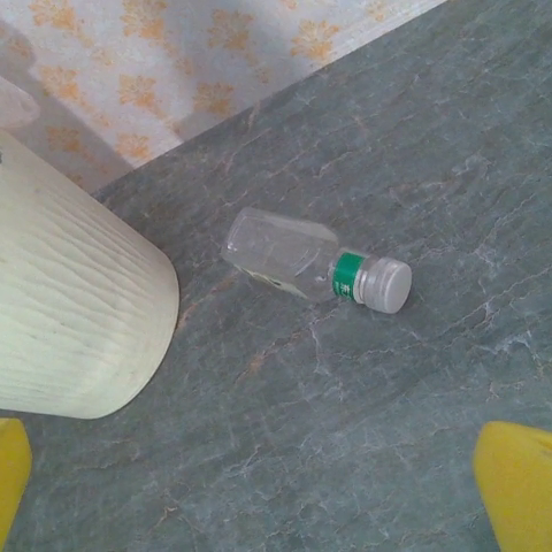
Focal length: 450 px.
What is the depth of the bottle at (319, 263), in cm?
39.0
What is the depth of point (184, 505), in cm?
38.9
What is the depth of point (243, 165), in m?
0.537
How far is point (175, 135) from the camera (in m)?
0.620
